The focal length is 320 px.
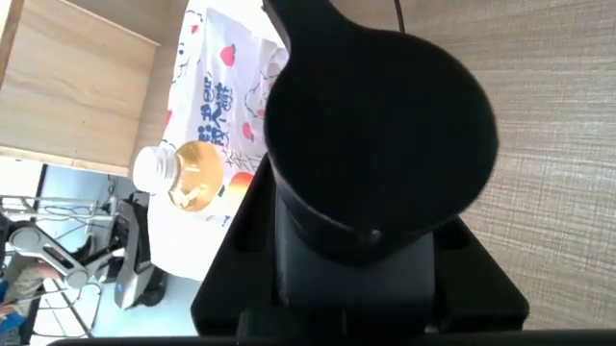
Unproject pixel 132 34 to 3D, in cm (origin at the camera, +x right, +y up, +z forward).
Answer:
(-39.2, 30.8, 69.5)

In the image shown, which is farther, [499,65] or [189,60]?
[189,60]

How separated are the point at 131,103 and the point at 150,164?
0.562 m

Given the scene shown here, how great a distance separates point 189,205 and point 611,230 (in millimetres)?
319

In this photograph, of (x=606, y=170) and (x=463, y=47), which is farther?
(x=463, y=47)

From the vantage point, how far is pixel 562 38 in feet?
0.778

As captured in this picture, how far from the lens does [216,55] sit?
16.08 inches

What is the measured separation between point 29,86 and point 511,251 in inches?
31.68

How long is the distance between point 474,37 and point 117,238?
2.062 metres

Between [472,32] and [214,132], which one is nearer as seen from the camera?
[472,32]

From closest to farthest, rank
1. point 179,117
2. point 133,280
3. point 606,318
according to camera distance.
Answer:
point 606,318 < point 179,117 < point 133,280

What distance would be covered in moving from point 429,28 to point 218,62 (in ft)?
0.859

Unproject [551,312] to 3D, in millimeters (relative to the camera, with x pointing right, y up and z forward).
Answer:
(167, -97, 212)

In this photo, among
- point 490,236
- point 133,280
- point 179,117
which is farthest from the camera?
point 133,280

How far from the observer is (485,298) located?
0.073 metres

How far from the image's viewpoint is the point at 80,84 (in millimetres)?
649

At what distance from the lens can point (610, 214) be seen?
0.202 m

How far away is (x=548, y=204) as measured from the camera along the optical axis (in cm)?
22.4

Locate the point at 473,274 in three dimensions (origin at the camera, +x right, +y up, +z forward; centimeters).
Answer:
(4.2, -2.6, 7.8)

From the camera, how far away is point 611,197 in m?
0.204

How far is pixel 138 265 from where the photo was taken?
64.84 inches

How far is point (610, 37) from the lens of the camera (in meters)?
0.220

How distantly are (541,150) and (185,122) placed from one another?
1.185 ft
